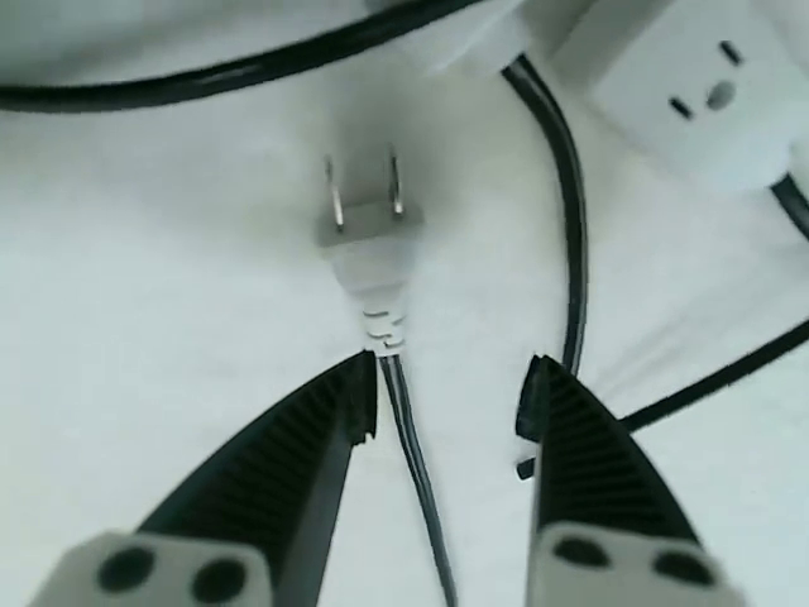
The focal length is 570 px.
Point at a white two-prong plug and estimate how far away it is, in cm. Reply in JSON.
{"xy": [369, 239], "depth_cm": 13.4}
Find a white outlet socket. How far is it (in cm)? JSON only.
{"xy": [698, 81], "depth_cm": 11.6}
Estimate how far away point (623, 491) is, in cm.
9.0
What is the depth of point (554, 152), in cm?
13.2
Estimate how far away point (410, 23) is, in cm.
10.3
